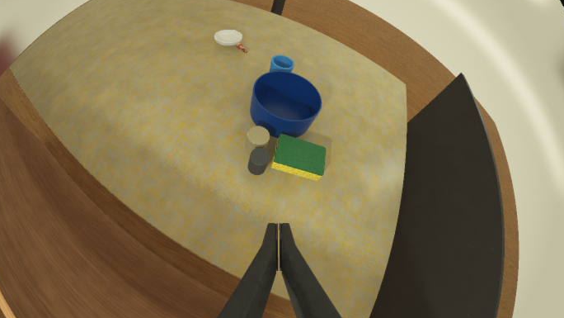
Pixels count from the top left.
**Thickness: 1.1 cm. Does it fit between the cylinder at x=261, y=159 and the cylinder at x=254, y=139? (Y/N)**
N

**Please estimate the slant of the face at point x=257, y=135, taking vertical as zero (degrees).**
90

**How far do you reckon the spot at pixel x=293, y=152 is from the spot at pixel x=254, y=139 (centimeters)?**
8.0

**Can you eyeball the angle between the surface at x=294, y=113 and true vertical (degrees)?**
90

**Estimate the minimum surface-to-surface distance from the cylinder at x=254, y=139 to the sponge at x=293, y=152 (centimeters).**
1.9

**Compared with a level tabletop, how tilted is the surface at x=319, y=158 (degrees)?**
0

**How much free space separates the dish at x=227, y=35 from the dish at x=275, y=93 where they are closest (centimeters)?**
21.0

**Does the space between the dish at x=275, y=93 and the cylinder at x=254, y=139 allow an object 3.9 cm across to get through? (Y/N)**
N

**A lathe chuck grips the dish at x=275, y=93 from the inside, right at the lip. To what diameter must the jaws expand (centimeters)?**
14.3

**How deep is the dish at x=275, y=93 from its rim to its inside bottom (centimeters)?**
6.1

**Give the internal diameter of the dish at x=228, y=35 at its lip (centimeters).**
8.3

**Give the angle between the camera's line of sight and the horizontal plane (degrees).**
59

